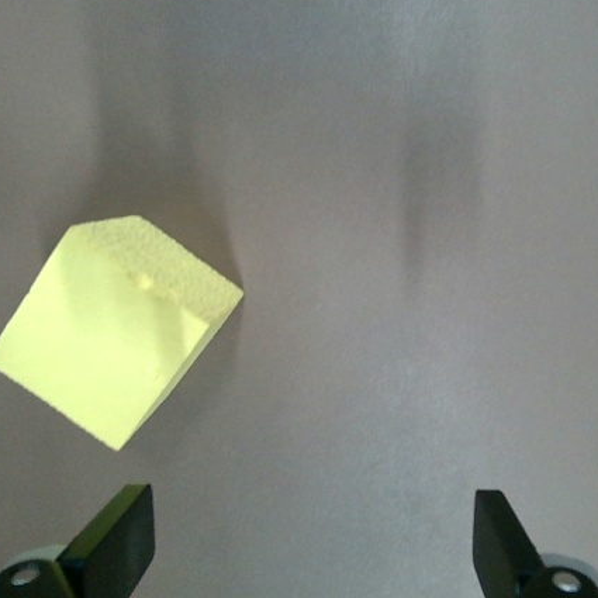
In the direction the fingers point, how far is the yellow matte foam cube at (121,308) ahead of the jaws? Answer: 34 mm in the pointing direction.
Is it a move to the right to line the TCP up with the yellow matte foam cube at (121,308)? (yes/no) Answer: no
